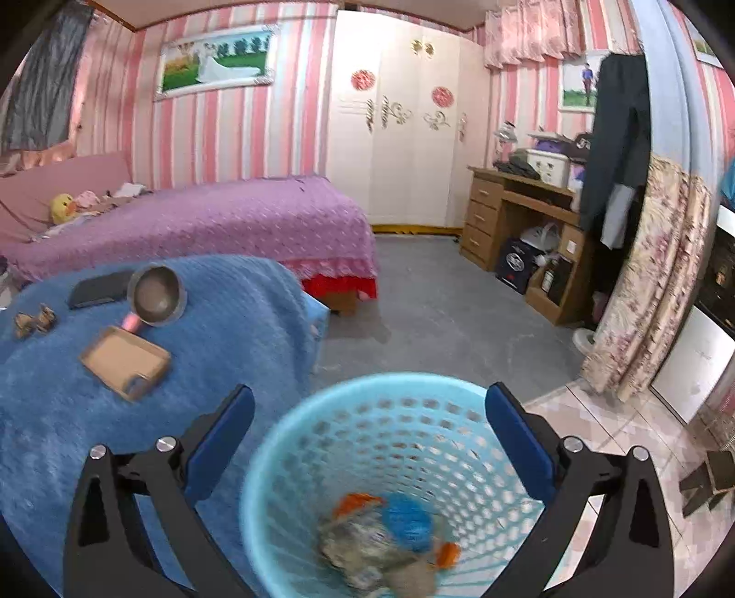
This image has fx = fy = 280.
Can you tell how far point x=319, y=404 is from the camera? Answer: 9.1 in
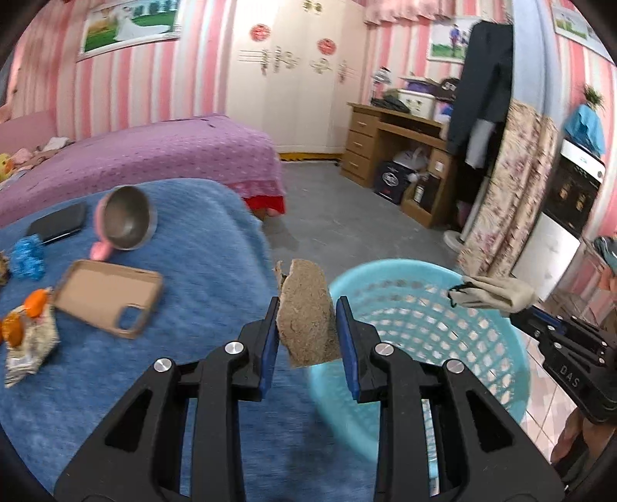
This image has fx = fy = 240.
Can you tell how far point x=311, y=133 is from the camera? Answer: 97.2 in
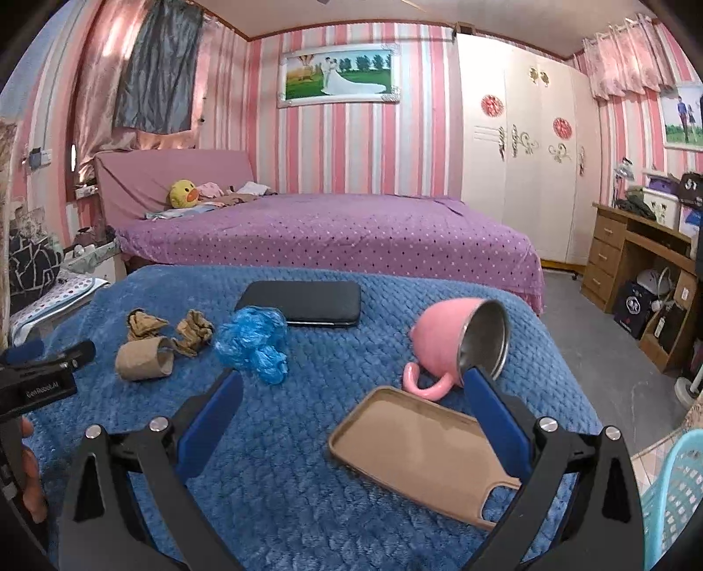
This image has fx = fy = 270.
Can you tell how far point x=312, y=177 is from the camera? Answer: 109.8 in
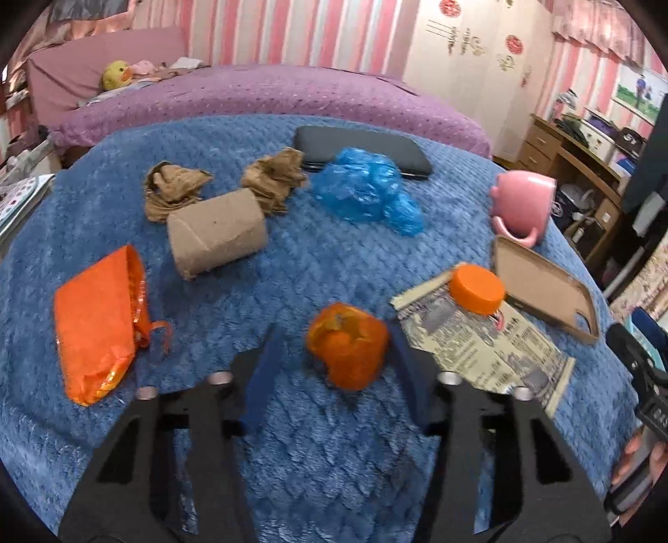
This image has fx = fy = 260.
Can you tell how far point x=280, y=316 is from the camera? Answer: 5.2 in
